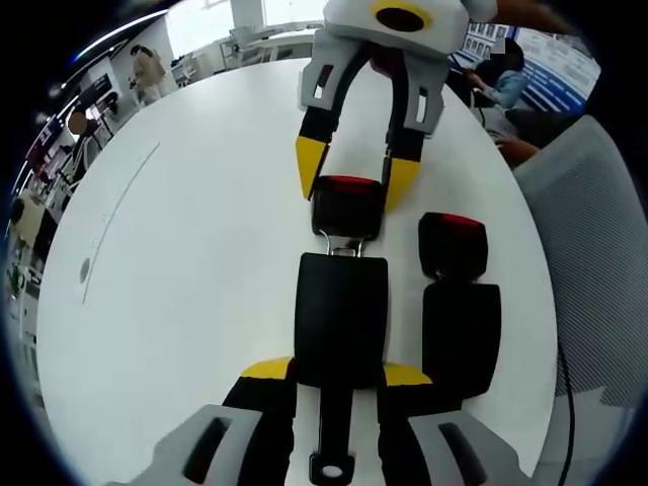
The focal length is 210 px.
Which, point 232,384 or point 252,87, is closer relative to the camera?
point 232,384

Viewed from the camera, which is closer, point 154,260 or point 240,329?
point 240,329

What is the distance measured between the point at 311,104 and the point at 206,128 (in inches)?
9.27

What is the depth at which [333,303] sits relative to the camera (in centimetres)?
11.1

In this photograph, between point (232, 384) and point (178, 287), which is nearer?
point (232, 384)

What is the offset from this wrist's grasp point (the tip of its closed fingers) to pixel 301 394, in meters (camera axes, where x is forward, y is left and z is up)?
(0.002, 0.023, -0.030)

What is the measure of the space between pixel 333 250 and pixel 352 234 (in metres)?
0.018

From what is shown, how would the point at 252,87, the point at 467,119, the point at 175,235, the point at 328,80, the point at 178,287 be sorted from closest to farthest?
the point at 328,80 → the point at 178,287 → the point at 175,235 → the point at 467,119 → the point at 252,87

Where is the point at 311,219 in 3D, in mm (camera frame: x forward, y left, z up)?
(156, 15, 28)

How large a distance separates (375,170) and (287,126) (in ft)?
0.429

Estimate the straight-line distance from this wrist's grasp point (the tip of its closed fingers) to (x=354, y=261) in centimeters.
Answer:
5.7

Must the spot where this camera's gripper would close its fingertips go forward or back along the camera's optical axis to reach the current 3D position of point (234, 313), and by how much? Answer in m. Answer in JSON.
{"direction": "forward", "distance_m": 0.024}

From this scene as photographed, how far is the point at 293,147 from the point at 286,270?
5.52 inches

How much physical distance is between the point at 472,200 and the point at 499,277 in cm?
8.2

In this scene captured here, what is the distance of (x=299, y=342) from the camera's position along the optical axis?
10.6 centimetres

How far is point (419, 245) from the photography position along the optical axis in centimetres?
15.0

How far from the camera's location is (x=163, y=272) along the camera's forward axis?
0.151 m

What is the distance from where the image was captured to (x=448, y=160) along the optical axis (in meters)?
0.202

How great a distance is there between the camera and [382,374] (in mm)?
92

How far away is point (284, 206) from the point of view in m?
0.175

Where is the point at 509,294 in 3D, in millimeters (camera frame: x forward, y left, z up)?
(140, -158, -33)

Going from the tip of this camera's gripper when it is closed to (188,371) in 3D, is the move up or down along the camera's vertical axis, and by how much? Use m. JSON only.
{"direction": "down", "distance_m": 0.029}

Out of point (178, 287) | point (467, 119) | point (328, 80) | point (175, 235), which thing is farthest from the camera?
point (467, 119)

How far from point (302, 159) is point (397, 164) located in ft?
0.228

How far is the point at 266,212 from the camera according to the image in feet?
0.566

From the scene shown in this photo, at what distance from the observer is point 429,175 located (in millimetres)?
190

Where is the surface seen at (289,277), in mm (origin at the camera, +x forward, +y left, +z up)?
(150, 30, -15)
